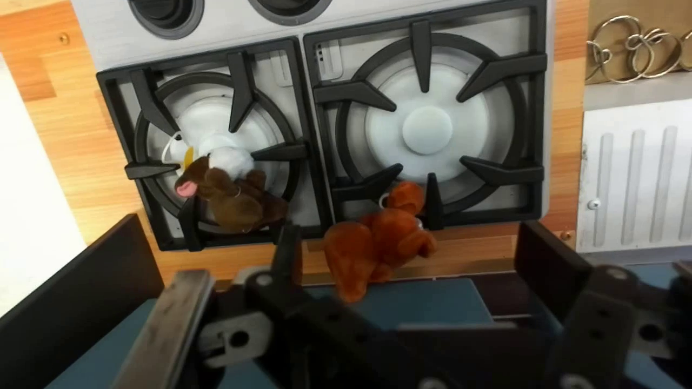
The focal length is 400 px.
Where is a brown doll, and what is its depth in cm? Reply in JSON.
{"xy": [246, 208], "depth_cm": 23.0}
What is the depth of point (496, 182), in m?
0.245
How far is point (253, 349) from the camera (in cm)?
10.3
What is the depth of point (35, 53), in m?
0.283
